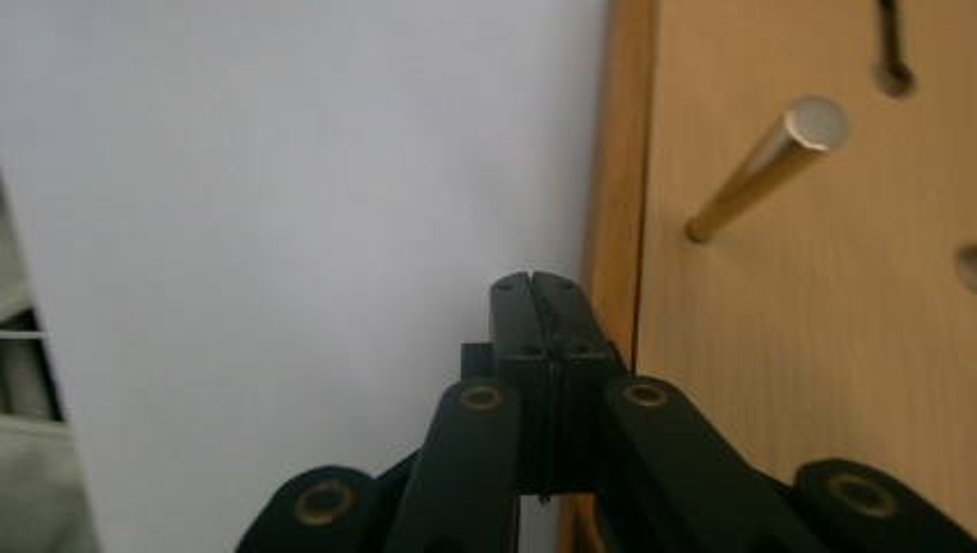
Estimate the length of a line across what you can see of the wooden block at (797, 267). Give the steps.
Physical size ≈ 5.5 cm
Edges: (644, 267), (952, 267)
Size in pixels = 952 - 644 = 308 px
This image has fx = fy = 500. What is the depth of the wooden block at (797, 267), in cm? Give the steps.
Distance from the camera = focal length * physical size / size in pixels = 500 * 5.5 / 308 = 8.9 cm
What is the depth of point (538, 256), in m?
0.125
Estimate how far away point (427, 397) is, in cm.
11.8
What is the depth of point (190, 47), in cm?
13.9
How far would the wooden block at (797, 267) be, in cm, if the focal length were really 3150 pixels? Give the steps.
Distance from the camera = focal length * physical size / size in pixels = 3150 * 5.5 / 308 = 56.2 cm
